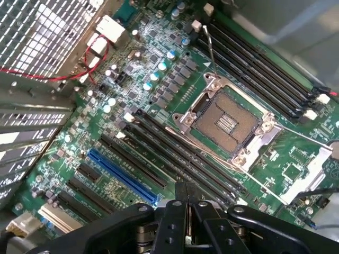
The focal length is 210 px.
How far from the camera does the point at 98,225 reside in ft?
0.29

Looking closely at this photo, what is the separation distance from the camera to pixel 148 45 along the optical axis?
225 mm

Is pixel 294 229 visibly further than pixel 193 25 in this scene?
No

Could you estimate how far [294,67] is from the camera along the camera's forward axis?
21.8cm

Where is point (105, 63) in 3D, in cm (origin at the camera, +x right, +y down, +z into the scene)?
(-6.9, -7.2, 22.6)

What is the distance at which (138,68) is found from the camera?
226 mm

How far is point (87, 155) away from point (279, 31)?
233mm

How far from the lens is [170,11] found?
222 mm

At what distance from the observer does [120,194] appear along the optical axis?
0.23 metres

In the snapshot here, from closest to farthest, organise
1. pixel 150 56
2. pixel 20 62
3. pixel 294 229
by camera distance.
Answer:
pixel 294 229, pixel 20 62, pixel 150 56

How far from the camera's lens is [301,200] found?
0.707 ft

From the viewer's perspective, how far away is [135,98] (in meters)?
0.23

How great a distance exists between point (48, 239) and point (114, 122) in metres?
0.16

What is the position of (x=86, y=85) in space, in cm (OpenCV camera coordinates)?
(-9.1, -4.8, 22.8)

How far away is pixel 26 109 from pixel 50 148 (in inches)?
3.50

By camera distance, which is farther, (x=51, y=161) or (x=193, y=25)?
(x=51, y=161)

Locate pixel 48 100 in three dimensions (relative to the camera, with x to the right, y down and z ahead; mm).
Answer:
(-113, -27, 194)

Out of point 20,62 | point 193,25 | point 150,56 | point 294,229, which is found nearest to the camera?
point 294,229

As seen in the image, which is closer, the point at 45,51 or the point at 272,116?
the point at 45,51

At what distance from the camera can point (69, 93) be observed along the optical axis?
0.744 feet

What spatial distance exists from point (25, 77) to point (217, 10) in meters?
0.20

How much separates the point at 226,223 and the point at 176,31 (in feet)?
0.66

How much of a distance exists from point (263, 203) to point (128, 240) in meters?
0.18
